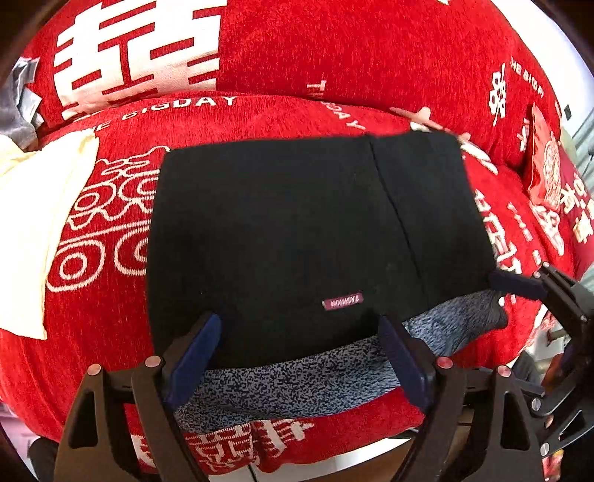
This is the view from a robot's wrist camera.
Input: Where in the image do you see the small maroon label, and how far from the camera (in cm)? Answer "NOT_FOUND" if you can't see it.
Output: column 342, row 301, 12.1 centimeters
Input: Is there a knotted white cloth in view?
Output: nope
